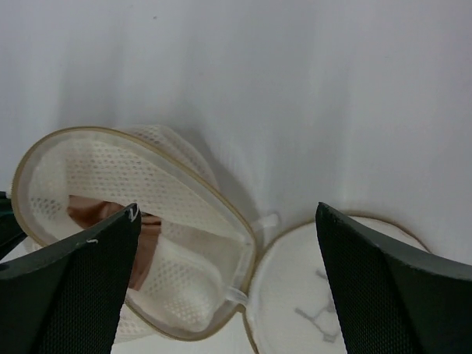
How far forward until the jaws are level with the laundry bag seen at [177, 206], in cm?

3.9

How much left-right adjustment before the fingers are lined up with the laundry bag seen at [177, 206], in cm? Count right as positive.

-3.5

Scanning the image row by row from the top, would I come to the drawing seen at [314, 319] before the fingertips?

no

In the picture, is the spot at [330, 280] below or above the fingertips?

below

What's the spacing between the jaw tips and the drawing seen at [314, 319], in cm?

16.4

